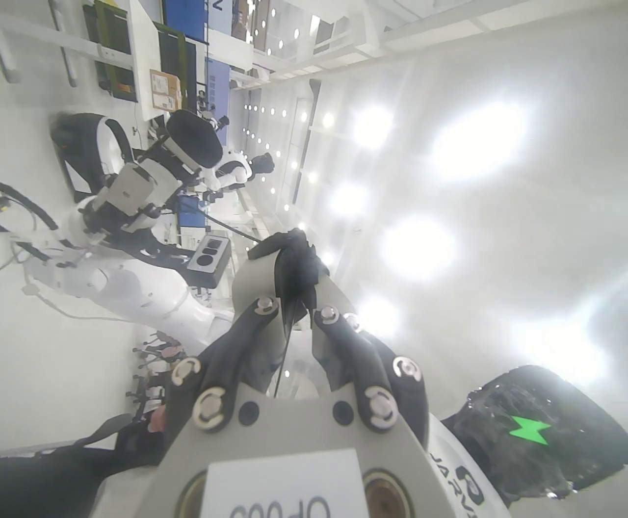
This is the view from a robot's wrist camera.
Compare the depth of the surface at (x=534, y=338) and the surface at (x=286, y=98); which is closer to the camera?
the surface at (x=534, y=338)

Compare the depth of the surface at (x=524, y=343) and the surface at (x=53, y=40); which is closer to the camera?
the surface at (x=53, y=40)

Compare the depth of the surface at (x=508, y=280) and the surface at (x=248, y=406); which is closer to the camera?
the surface at (x=248, y=406)

